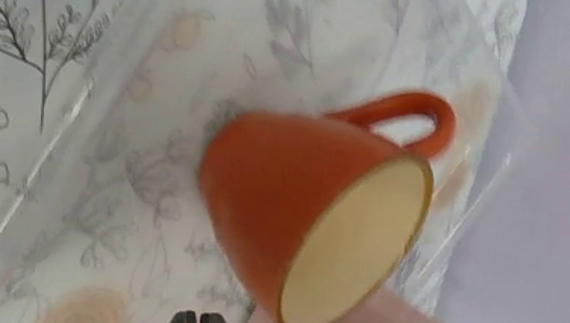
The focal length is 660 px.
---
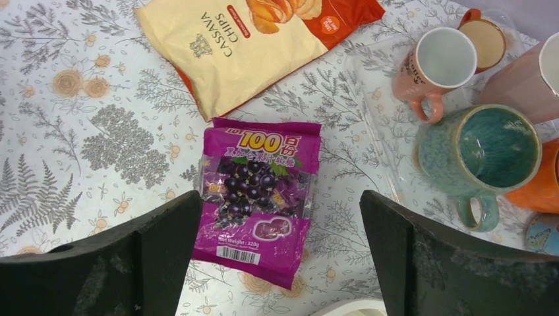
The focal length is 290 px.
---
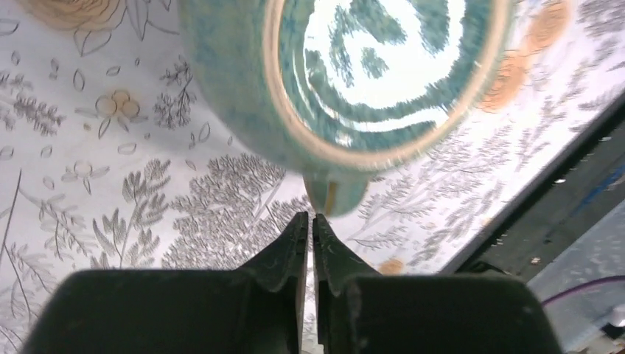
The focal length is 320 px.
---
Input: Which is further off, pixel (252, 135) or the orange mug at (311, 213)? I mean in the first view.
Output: pixel (252, 135)
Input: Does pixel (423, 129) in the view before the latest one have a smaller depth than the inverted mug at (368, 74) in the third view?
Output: no
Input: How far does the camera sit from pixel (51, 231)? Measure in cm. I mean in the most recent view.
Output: 17.1
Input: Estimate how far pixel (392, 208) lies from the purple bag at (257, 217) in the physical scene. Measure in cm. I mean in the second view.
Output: 19.9
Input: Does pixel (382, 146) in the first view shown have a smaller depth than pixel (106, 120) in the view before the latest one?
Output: yes
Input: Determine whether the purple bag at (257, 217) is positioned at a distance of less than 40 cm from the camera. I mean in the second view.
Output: yes
